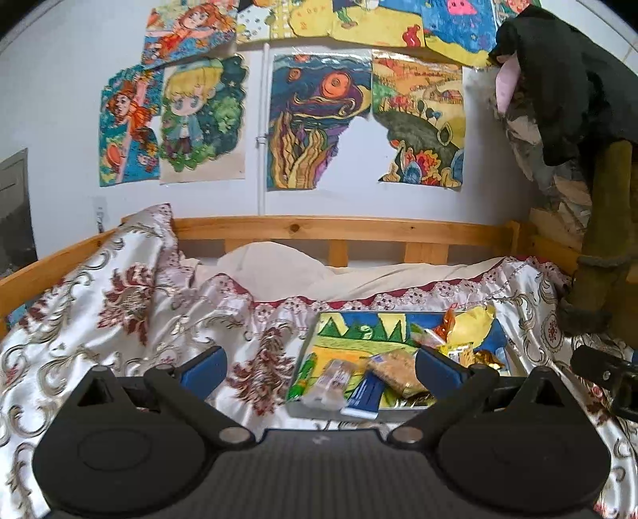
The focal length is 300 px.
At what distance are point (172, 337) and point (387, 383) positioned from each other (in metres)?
0.36

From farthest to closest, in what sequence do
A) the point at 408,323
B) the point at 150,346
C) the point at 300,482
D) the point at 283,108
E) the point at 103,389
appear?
the point at 283,108
the point at 408,323
the point at 150,346
the point at 103,389
the point at 300,482

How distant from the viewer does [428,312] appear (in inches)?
21.91

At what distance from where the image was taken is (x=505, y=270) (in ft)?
1.94

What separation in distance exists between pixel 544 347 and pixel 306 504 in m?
0.57

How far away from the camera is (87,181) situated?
70.4 centimetres

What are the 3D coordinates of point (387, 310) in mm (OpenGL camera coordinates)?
(137, -68, -602)

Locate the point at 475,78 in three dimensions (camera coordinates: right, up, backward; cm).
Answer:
(43.2, 55.9, -60.7)

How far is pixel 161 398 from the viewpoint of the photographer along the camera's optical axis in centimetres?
7.2

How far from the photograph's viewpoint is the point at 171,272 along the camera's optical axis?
56.9 cm

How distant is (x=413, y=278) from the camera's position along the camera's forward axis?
2.154 ft

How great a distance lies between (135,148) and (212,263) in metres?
0.43

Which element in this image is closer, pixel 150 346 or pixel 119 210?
pixel 150 346

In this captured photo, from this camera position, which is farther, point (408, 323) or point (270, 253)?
point (270, 253)

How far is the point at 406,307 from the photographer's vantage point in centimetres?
59.4

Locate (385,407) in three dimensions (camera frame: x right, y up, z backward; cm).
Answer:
(8.4, -17.2, -35.9)

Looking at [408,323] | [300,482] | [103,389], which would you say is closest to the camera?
[300,482]

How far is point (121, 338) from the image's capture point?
0.38 metres

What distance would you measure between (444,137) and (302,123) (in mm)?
378

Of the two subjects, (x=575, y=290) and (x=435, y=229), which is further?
(x=435, y=229)

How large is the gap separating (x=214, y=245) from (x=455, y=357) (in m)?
0.61

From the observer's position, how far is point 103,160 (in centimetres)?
68.5

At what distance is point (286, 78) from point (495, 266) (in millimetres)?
704
